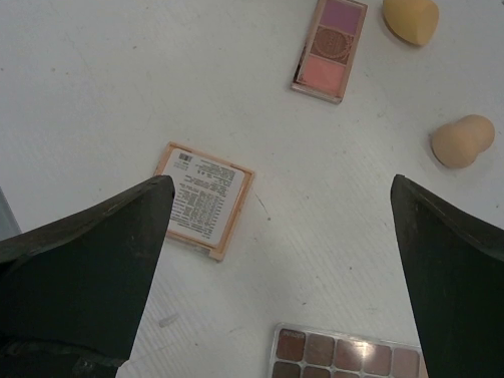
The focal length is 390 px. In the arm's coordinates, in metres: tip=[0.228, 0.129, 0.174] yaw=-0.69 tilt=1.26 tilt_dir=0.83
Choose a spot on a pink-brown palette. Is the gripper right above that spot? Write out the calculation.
Pink-brown palette: pixel (305, 352)
Going straight down, the gripper lands at: (257, 240)
Gap right in the image ≈ 0.036 m
Gap up in the image ≈ -0.077 m
Image right, in the arm's axes = (cos(yaw), sin(yaw)) = (cos(-0.69), sin(-0.69)) = (0.771, -0.637)
Image up, in the arm's axes = (-sin(yaw), cos(yaw)) = (0.637, 0.771)
Move = gap right · image right + gap up · image up = 0.036 · (0.771, -0.637) + (-0.077) · (0.637, 0.771) = (-0.021, -0.082) m
Target = tip + move = (0.228, 0.129) + (-0.021, -0.082) = (0.207, 0.047) m
Distance to move = √((-0.021)² + (-0.082)²) = 0.085 m
Lined up (within 0.02 m)? 0.085 ≥ 0.02, so no
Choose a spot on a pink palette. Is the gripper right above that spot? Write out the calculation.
Pink palette: pixel (323, 71)
Going straight down, the gripper lands at: (257, 240)
Gap right in the image ≈ 0.050 m
Gap up in the image ≈ 0.144 m
Image right, in the arm's axes = (cos(yaw), sin(yaw)) = (cos(-0.69), sin(-0.69)) = (0.771, -0.637)
Image up, in the arm's axes = (-sin(yaw), cos(yaw)) = (0.637, 0.771)
Move = gap right · image right + gap up · image up = 0.050 · (0.771, -0.637) + 0.144 · (0.637, 0.771) = (0.130, 0.079) m
Target = tip + move = (0.228, 0.129) + (0.130, 0.079) = (0.358, 0.208) m
Distance to move = √(0.130² + 0.079²) = 0.152 m
Lined up (within 0.02 m)? 0.152 ≥ 0.02, so no
